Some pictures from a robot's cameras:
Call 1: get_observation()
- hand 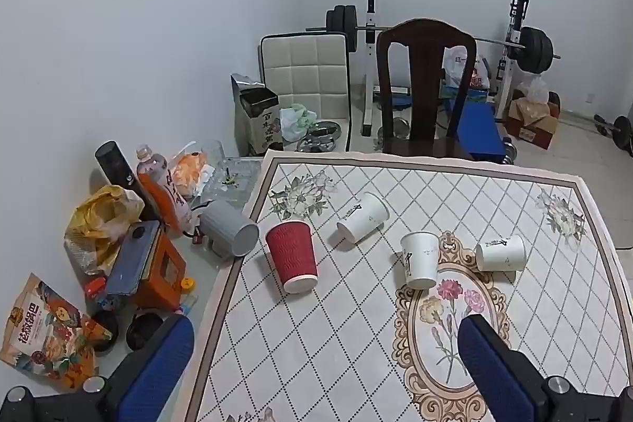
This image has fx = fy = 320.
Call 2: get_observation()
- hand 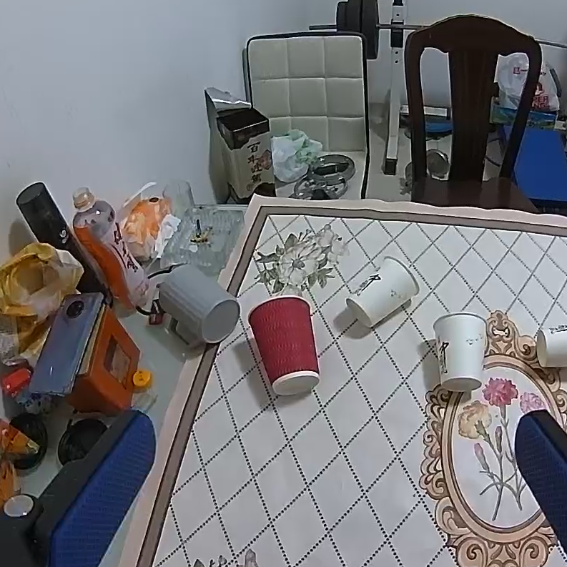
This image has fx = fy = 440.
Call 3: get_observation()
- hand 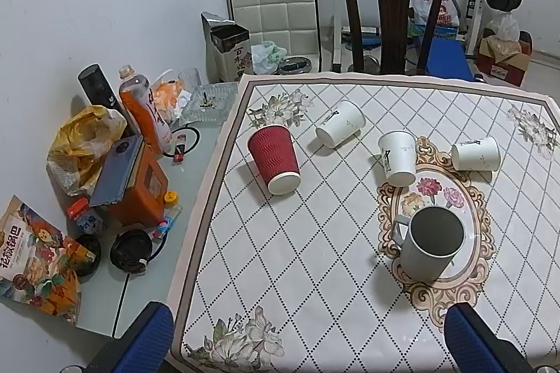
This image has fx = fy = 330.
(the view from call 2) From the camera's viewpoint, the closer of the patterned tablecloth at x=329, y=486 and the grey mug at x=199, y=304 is the patterned tablecloth.
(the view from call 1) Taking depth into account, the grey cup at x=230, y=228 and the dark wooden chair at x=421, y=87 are 41.7 inches apart.
